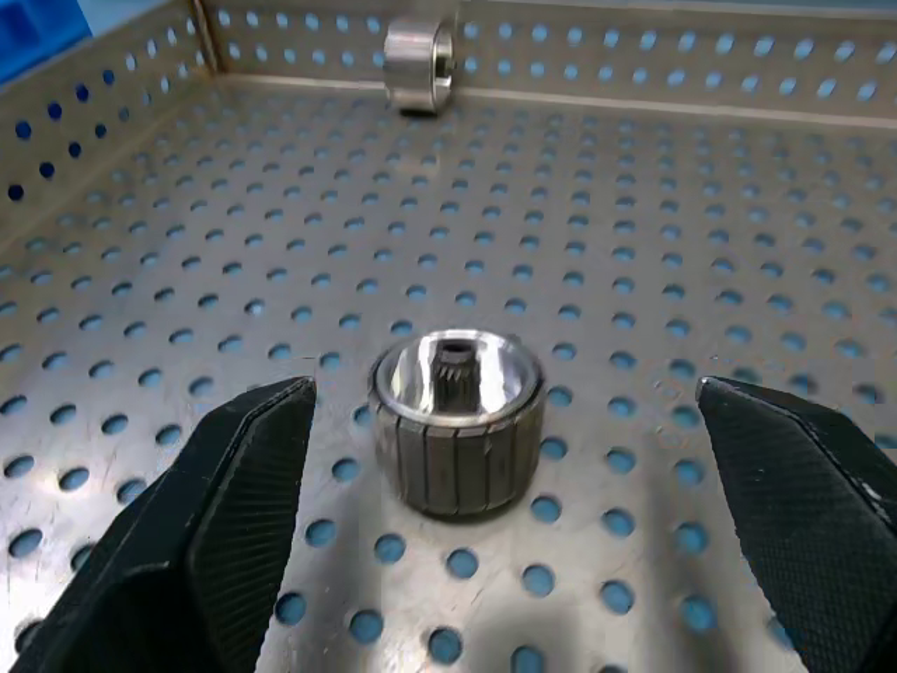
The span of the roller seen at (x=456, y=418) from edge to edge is 1.3 inches.
